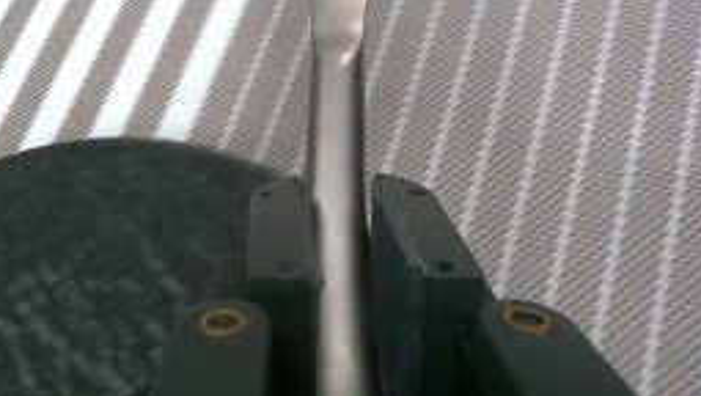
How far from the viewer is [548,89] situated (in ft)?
0.599

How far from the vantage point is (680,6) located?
18.9 cm

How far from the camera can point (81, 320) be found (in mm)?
155

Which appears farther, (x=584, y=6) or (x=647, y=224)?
(x=584, y=6)

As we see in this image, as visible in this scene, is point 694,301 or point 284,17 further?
point 284,17

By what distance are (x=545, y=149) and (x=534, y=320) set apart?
0.109 meters

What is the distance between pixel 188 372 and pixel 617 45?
0.169 metres

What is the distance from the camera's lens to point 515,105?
0.595 ft

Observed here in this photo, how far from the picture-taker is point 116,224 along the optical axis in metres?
0.159

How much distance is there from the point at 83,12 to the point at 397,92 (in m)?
0.117

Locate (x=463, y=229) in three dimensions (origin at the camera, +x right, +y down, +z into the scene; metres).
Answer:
(0.031, 0.009, 0.170)

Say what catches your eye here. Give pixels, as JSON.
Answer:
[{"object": "table knife", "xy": [342, 111]}]

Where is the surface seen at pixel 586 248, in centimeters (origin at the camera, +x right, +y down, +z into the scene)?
(6.2, 1.4, 16.7)

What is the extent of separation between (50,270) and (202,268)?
0.044m

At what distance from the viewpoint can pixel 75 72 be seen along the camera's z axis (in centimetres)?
19.7

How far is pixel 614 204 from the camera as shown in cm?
17.0

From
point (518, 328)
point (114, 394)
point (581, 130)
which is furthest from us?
point (581, 130)

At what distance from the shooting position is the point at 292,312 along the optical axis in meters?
0.077
